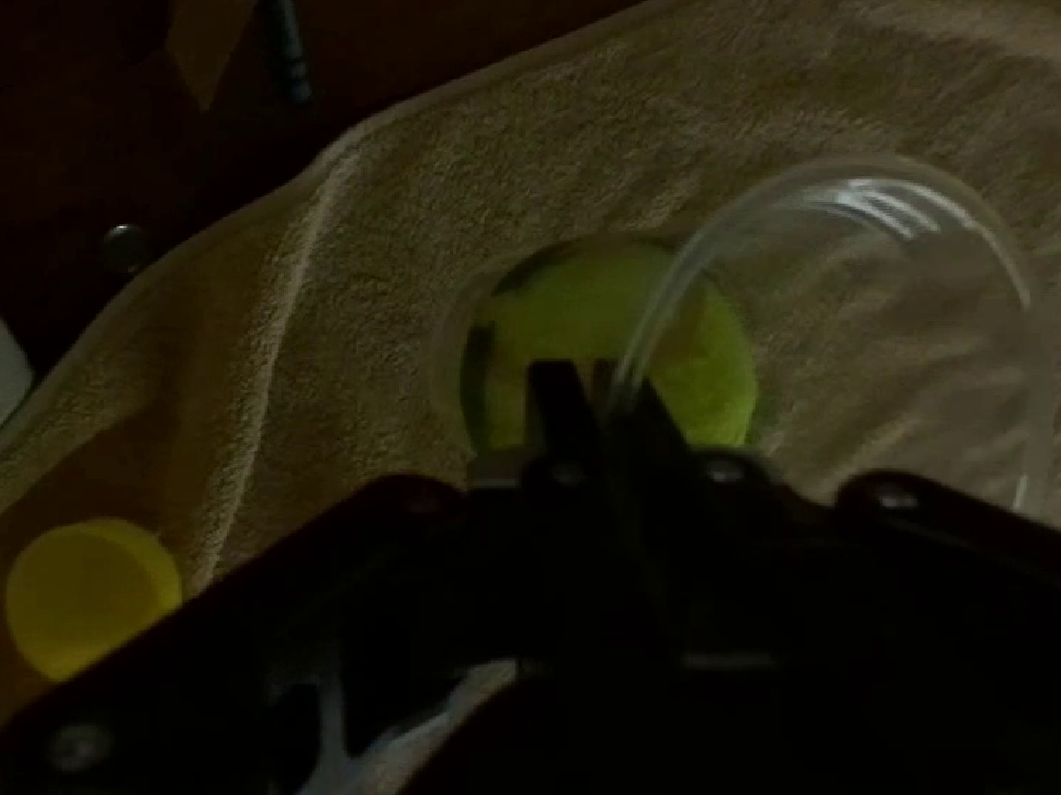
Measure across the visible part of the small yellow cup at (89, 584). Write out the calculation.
Actual size ≈ 6.0 cm
Edges: (10, 636), (159, 539)
Apparent size = √((159 - 10)² + (636 - 539)²) = 178 px
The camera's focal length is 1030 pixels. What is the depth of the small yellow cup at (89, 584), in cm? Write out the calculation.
Distance = focal length × actual size / apparent size = 1030 × 6.0 / 178 = 34.7 cm
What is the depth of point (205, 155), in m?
0.36
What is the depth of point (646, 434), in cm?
14.2
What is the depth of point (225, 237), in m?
0.37
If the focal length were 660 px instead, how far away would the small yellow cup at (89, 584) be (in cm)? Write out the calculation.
Distance = focal length × actual size / apparent size = 660 × 6.0 / 178 = 22.2 cm
